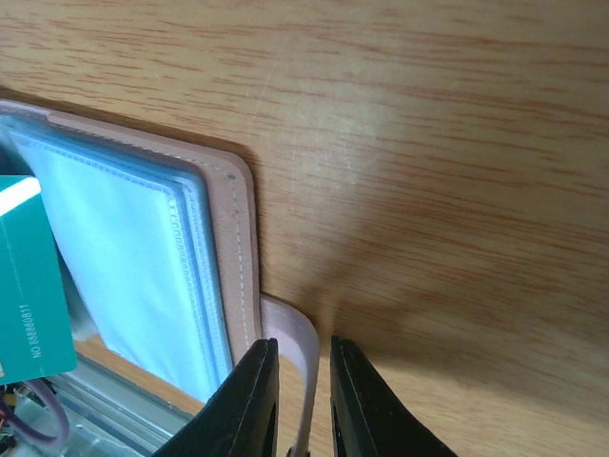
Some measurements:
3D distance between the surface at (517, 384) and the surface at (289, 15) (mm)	84
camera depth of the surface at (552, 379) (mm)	73
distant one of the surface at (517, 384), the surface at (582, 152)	surface at (517, 384)
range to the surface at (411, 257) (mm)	72
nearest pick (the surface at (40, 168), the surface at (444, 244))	surface at (444, 244)
